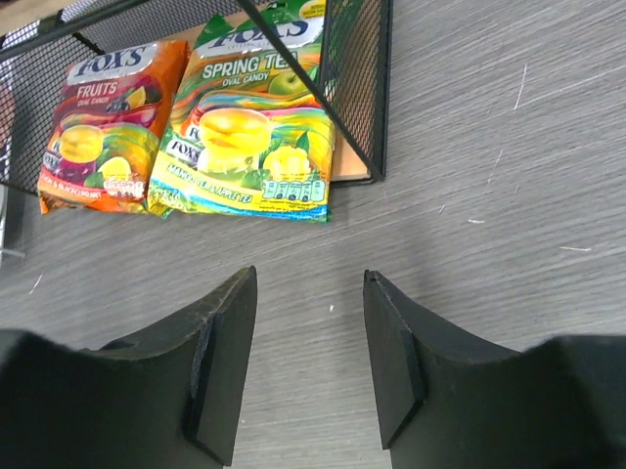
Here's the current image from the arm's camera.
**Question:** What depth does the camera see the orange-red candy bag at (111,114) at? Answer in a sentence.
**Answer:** From the viewpoint of this photo, the orange-red candy bag is 0.286 meters away.

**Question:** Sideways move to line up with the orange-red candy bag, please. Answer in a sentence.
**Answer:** Measured left/right from the fingertips, the orange-red candy bag sits 0.151 meters left.

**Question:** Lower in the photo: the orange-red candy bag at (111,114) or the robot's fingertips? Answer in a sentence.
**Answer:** The robot's fingertips are lower in the photo.

